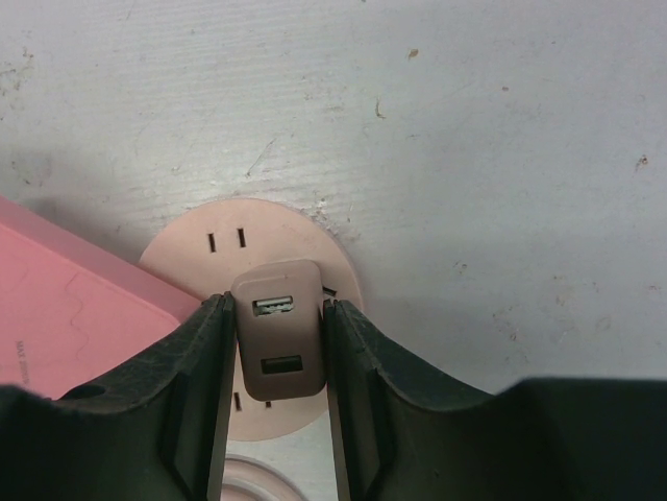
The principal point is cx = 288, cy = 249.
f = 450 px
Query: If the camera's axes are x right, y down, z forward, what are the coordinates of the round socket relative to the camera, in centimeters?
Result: -0.5, -1.1, 19.4
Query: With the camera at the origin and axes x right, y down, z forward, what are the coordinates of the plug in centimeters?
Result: -0.3, 2.6, 13.7
